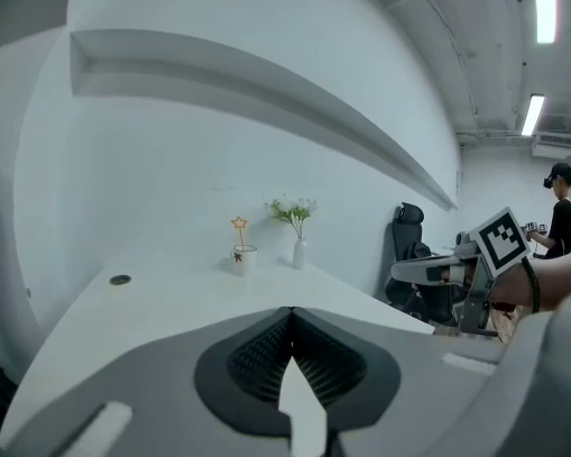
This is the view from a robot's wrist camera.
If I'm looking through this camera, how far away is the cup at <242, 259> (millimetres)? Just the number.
534
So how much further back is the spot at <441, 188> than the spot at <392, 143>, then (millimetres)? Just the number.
799
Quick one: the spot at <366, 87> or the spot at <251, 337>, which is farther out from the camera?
spot at <366, 87>
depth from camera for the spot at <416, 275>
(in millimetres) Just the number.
194
